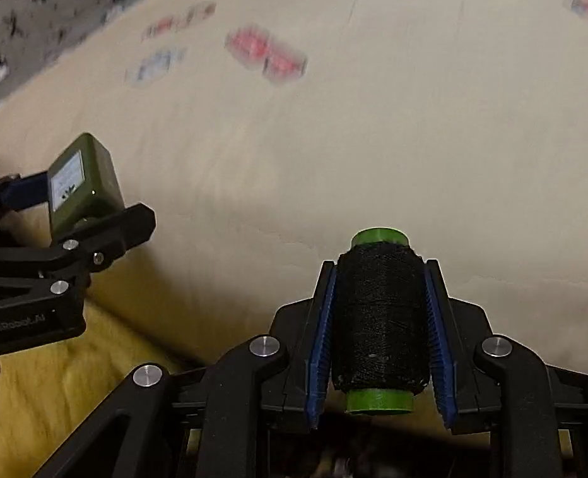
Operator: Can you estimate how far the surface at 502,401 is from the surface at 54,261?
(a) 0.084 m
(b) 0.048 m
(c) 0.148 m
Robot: c
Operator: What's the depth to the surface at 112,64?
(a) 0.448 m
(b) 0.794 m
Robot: a
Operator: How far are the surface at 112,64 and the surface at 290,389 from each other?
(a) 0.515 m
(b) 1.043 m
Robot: a
